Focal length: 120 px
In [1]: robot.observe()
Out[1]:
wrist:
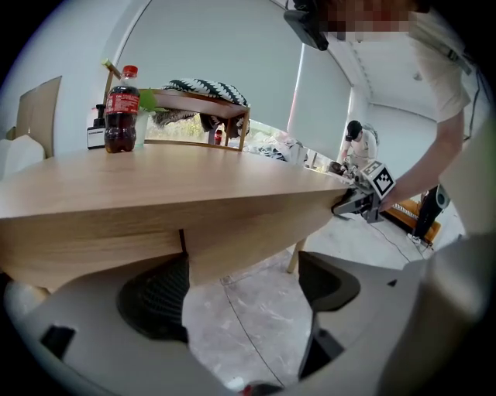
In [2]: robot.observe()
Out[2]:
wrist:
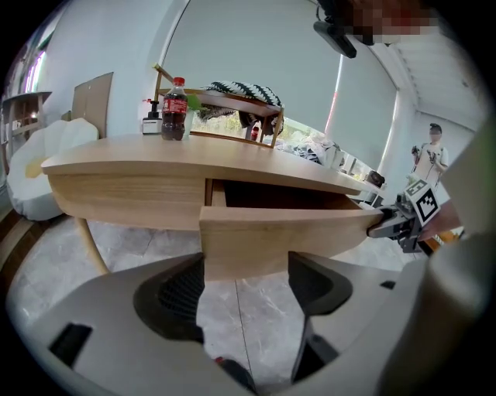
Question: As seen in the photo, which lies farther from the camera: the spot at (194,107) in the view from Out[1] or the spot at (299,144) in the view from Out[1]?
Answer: the spot at (299,144) in the view from Out[1]

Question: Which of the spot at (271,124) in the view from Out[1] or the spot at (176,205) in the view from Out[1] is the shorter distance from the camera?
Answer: the spot at (176,205) in the view from Out[1]

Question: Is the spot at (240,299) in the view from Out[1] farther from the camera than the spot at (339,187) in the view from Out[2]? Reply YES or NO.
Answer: YES

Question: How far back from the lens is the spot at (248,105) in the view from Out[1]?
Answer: 526 mm

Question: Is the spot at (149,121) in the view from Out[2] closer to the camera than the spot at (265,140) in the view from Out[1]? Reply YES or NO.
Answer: YES

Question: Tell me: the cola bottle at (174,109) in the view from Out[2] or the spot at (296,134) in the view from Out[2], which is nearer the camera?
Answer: the cola bottle at (174,109) in the view from Out[2]

